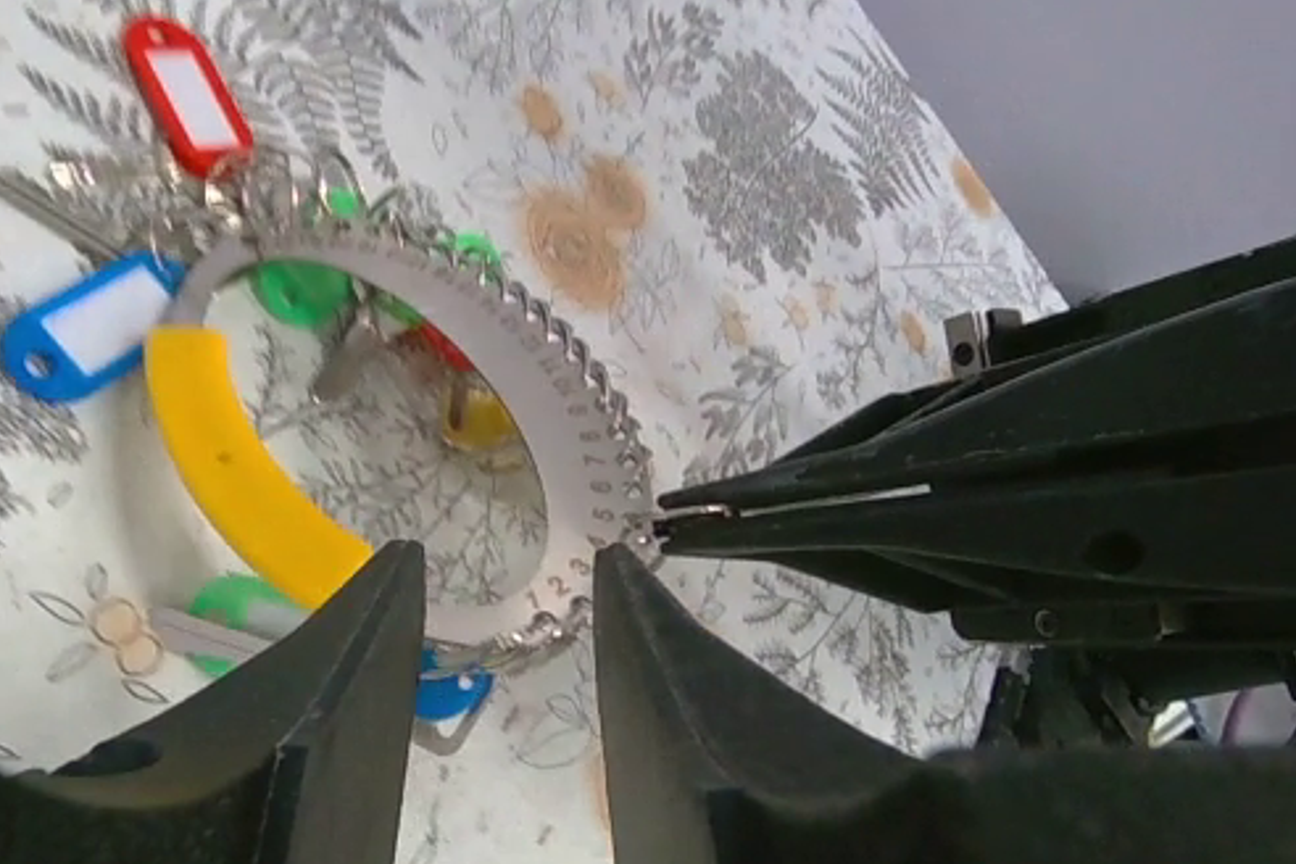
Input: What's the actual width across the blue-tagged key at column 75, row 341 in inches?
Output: 0.8
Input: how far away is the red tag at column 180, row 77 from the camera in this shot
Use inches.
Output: 10.3
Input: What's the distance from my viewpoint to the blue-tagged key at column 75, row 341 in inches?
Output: 8.4
